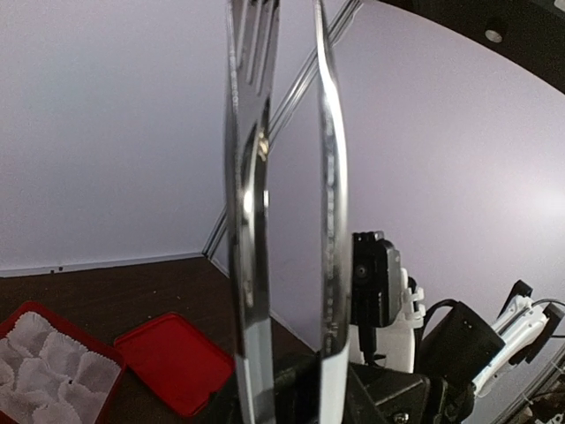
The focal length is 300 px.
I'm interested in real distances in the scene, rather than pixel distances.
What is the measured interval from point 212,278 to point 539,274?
0.84 meters

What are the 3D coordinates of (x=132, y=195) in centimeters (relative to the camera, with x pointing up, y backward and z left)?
(5.6, -58.8, 34.4)

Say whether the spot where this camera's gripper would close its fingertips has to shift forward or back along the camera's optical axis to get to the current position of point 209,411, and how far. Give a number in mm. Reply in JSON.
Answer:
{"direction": "back", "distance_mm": 30}

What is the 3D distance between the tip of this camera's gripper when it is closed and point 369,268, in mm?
84

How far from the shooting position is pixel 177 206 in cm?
72.6

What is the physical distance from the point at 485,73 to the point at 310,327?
32.48 inches

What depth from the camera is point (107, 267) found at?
1.884 feet

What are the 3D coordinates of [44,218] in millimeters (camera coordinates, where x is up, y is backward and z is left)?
(5, -424, 457)

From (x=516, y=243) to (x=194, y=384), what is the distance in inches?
28.96

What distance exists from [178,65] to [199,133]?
184 millimetres

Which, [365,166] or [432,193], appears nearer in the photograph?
[432,193]

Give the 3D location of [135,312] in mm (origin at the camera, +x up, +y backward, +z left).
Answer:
(-180, -516, 306)

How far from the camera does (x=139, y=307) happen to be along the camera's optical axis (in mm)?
532

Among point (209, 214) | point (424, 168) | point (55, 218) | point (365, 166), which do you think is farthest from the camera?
point (209, 214)

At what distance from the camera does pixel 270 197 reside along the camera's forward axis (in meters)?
0.87

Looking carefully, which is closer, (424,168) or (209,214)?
(424,168)

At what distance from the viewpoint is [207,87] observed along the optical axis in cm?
59.6

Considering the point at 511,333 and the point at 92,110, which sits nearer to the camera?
the point at 511,333

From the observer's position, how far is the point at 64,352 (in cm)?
32.0

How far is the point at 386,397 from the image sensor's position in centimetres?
10.5

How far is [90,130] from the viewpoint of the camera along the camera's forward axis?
42.9 centimetres

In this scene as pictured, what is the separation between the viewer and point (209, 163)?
29.23 inches

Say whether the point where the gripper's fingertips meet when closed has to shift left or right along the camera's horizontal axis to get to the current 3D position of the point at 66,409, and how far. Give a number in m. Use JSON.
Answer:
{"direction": "left", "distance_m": 0.281}

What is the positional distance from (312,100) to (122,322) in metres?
0.74

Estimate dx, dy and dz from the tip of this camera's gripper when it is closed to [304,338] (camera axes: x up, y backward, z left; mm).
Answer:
(-274, -693, -37)

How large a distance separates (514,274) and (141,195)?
0.88 metres

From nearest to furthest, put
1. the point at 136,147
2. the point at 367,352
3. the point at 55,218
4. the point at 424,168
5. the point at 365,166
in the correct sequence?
1. the point at 367,352
2. the point at 55,218
3. the point at 136,147
4. the point at 424,168
5. the point at 365,166
